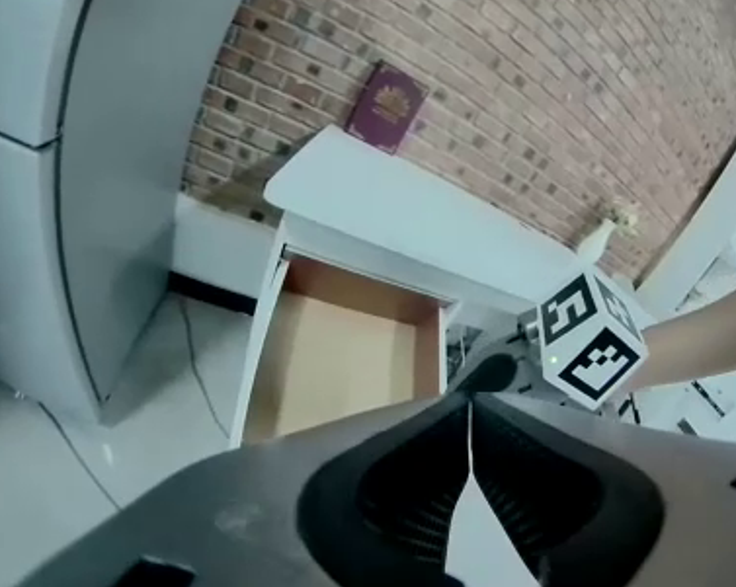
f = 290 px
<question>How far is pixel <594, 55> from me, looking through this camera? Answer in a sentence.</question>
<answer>Pixel <594, 55> sits 22.8 in from the camera.</answer>
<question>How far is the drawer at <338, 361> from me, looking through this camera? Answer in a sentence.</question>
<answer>The drawer at <338, 361> sits 20.7 in from the camera.</answer>
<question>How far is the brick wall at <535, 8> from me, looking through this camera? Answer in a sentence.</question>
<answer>The brick wall at <535, 8> sits 20.6 in from the camera.</answer>
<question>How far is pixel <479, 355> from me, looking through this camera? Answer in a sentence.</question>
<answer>Pixel <479, 355> sits 11.5 in from the camera.</answer>
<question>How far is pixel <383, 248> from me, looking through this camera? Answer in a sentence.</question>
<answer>Pixel <383, 248> sits 14.5 in from the camera.</answer>
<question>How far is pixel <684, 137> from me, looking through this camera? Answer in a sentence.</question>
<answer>Pixel <684, 137> sits 27.7 in from the camera.</answer>
